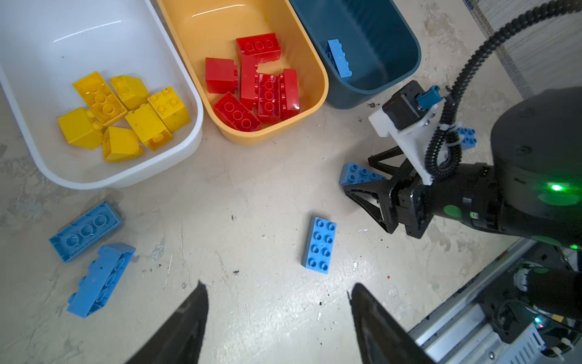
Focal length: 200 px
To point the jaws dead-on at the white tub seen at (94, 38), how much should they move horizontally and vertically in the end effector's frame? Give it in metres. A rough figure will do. left by 0.26 metres; up by 0.12 metres
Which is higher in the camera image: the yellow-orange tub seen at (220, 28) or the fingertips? the yellow-orange tub seen at (220, 28)
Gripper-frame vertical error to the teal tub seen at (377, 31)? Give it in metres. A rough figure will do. up by 0.14 metres
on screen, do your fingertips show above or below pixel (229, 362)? above
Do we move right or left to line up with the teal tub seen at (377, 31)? right
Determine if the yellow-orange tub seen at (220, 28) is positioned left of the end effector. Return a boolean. true
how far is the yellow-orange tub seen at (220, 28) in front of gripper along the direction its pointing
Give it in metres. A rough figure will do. 0.32 metres
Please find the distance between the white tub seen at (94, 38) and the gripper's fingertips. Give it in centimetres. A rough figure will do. 39 centimetres
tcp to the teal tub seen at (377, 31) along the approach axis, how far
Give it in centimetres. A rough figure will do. 38 centimetres
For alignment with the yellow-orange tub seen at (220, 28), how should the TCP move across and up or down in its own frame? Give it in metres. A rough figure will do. left by 0.09 metres; up by 0.14 metres
